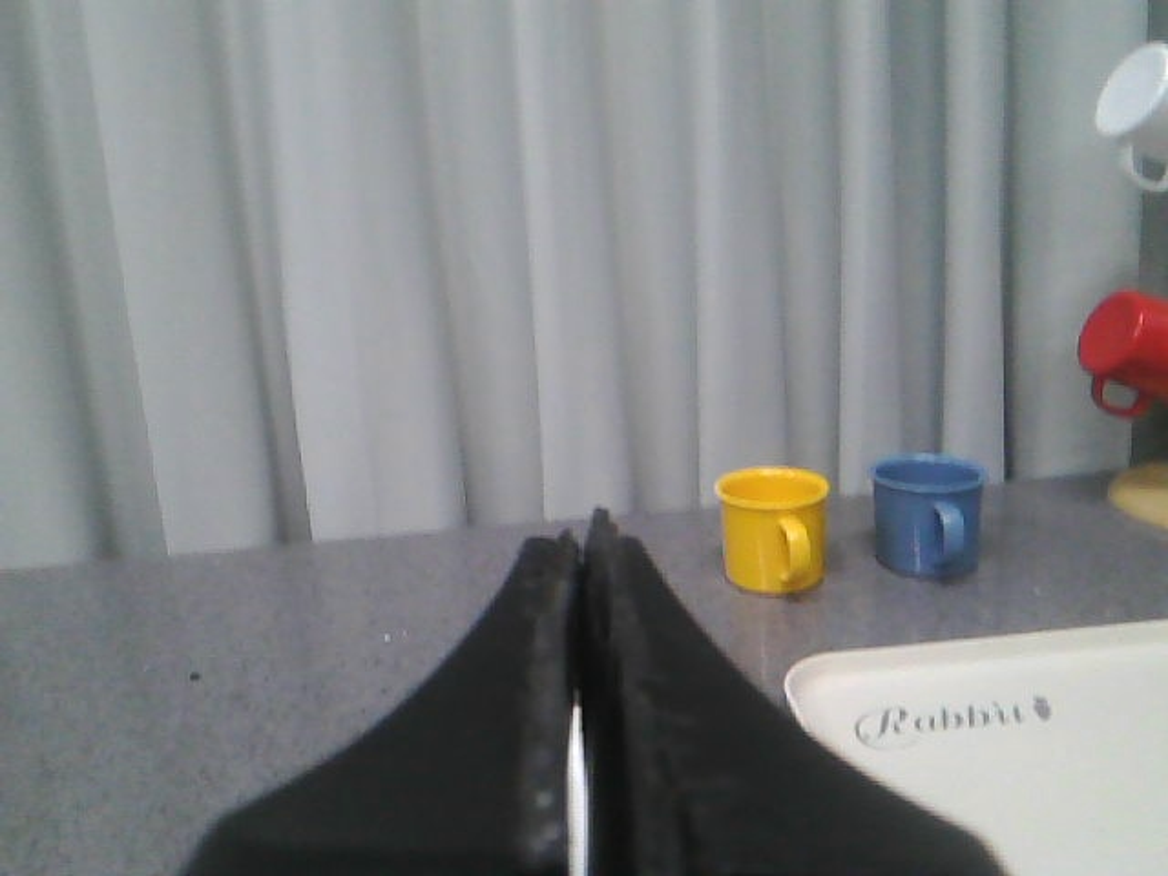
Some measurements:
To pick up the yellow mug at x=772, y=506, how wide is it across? 6.7 cm.
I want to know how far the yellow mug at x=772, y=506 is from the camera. 57.9 cm.
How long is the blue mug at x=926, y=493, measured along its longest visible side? 9.3 cm.
